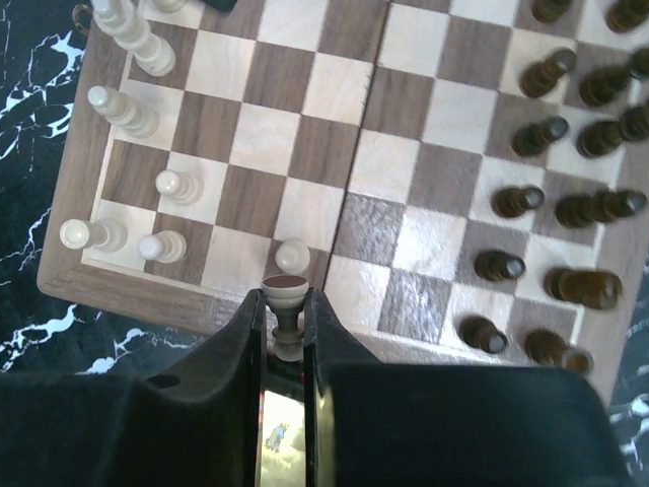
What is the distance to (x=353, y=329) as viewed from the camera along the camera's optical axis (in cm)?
21.0

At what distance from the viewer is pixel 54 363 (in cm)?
24.2

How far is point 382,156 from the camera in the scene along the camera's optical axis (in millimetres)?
210

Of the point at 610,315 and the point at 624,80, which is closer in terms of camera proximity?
the point at 624,80

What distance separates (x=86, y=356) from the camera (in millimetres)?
242

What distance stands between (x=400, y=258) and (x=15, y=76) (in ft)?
0.78

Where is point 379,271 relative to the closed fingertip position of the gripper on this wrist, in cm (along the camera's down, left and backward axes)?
(-0.6, -3.9, -6.1)

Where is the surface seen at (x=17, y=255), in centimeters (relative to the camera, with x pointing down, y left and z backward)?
(0.7, 17.5, -24.3)

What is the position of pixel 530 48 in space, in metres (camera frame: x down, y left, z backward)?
(-0.091, -0.096, -0.208)

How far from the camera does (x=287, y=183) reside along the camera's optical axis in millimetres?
212

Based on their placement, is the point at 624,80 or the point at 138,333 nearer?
the point at 624,80

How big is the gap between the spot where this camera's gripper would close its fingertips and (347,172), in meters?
0.08

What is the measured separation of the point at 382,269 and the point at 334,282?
24 millimetres

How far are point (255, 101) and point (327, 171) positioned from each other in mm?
49

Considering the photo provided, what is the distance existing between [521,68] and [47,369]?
295 mm

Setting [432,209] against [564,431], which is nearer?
[564,431]

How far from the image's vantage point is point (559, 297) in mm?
199

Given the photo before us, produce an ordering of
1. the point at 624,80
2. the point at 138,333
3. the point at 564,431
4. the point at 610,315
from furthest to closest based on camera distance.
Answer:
the point at 138,333, the point at 610,315, the point at 624,80, the point at 564,431

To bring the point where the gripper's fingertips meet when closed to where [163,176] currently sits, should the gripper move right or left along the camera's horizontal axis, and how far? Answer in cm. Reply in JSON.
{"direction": "left", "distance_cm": 5.6}

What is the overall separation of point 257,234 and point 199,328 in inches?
2.13

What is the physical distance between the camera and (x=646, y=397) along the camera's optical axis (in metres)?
0.23

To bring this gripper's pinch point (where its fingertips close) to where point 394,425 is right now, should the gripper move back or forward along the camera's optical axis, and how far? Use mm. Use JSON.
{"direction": "back", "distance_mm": 118}

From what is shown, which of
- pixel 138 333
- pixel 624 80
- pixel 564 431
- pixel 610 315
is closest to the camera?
pixel 564 431

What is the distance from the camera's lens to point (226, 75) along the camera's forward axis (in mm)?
213

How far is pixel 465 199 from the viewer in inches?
8.22

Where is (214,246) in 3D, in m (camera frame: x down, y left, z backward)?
(0.001, 0.054, -0.213)

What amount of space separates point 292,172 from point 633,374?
0.20m
